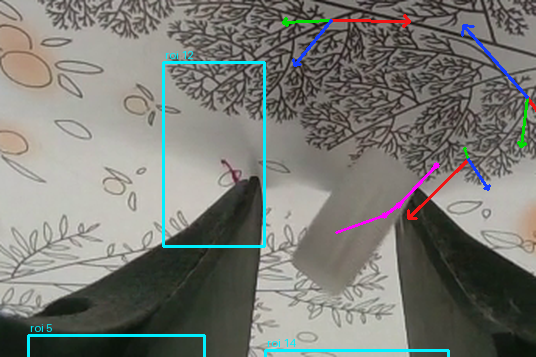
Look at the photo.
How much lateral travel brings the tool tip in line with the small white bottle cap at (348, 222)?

0.5 centimeters right

